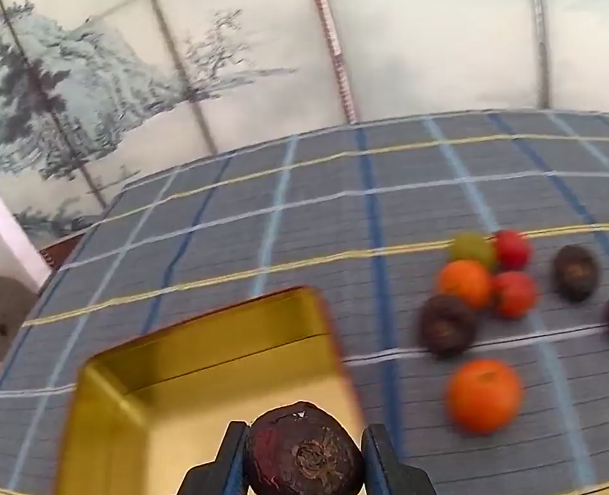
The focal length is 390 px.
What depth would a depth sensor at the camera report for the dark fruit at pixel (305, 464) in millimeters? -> around 91 mm
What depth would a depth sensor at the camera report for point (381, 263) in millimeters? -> around 317 mm
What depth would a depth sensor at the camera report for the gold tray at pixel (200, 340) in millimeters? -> around 252 mm
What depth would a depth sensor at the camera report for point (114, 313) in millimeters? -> around 363 mm
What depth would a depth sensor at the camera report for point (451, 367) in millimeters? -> around 221 mm
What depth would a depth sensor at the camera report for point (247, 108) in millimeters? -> around 1051 mm
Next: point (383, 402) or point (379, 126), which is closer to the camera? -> point (383, 402)
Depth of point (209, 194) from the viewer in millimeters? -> around 524 mm
